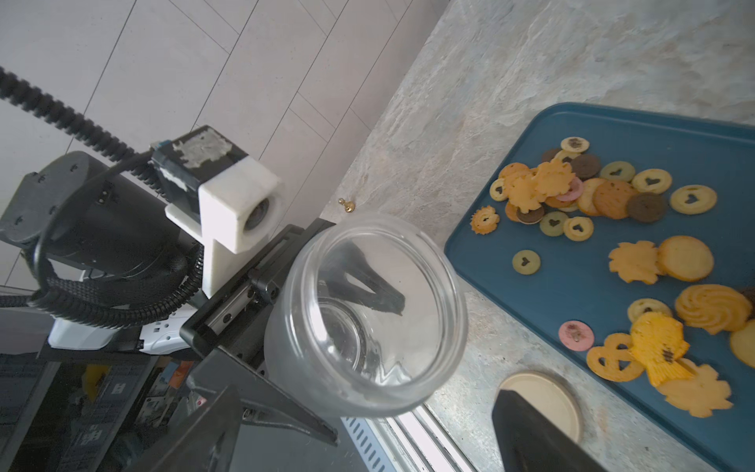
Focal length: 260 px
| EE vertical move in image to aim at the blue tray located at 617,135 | Up |
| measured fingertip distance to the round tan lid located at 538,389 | 30.4 centimetres |
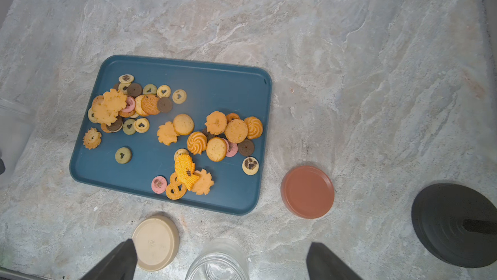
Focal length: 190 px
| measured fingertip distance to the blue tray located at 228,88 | 33.7 centimetres |
